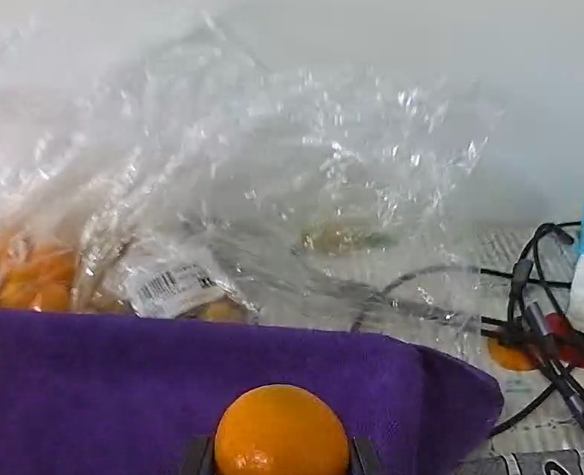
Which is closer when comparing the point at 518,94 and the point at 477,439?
the point at 477,439

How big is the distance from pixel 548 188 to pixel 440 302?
181mm

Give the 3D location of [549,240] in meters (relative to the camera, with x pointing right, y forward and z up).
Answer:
(0.208, 0.339, 0.006)

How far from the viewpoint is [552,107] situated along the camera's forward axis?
1.075 ft

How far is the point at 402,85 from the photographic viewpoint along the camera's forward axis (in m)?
0.231

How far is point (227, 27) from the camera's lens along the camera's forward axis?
302 mm

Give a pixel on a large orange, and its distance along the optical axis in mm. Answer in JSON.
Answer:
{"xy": [280, 450], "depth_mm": 96}

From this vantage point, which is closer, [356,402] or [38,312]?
[356,402]

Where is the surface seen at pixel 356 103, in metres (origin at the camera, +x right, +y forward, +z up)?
(0.034, 0.241, 0.072)

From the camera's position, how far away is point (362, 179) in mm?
281

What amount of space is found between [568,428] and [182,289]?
22.6 cm

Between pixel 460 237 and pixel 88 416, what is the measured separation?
248 millimetres

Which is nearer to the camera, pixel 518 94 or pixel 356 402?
pixel 356 402

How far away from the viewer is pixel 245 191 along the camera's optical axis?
292mm

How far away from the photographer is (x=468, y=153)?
276mm

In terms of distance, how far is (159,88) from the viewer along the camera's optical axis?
30.3 cm

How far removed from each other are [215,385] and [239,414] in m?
0.128

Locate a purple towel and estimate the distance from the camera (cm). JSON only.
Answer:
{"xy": [59, 392], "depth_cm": 23.5}

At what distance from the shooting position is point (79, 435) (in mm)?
211
